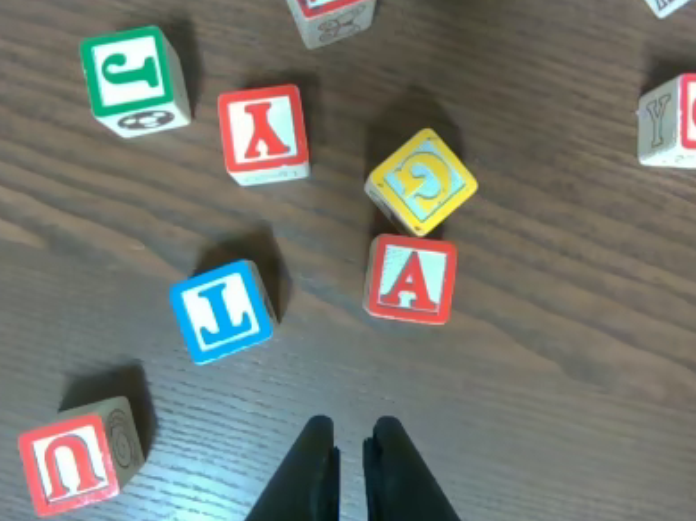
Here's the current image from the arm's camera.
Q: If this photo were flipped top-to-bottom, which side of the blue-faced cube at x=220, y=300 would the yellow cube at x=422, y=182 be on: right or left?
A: Right
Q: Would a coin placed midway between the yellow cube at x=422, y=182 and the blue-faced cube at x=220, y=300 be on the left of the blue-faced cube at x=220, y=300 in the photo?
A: No
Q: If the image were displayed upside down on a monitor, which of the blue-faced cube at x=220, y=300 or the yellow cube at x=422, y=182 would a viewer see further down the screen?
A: The yellow cube
